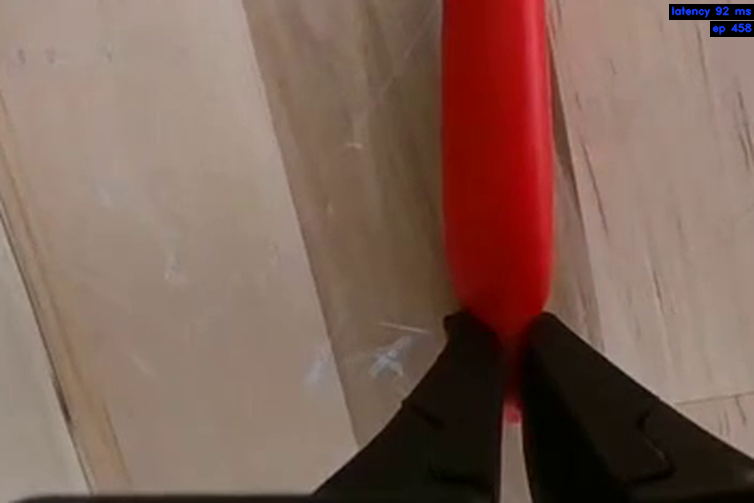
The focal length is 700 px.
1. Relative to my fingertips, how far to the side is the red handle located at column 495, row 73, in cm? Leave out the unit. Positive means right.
-0.5
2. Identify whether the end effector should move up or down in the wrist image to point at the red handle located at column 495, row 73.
up
